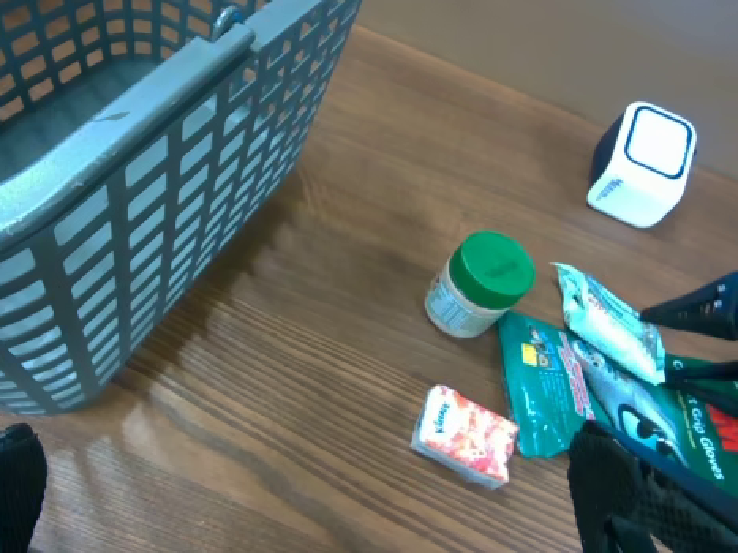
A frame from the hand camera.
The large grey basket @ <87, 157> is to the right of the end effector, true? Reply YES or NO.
NO.

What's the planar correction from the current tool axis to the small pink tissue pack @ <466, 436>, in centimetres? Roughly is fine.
Right: 12cm; down: 21cm.

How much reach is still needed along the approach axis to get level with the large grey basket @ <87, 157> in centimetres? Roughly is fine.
About 8cm.

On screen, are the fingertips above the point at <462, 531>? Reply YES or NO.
YES.

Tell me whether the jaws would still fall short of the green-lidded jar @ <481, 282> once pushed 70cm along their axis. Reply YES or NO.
NO.

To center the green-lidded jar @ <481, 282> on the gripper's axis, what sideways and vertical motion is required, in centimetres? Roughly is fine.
Right: 14cm; down: 12cm.

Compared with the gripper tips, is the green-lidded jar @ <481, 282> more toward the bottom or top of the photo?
Top.

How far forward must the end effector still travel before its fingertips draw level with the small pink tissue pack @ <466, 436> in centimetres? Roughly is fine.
About 22cm.

